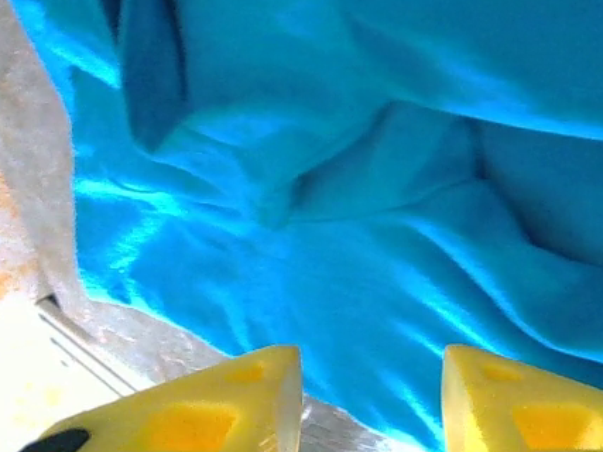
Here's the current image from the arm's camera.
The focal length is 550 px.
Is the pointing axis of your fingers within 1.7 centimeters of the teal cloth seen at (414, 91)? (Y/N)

N

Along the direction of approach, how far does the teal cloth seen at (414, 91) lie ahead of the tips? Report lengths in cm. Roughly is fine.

5 centimeters

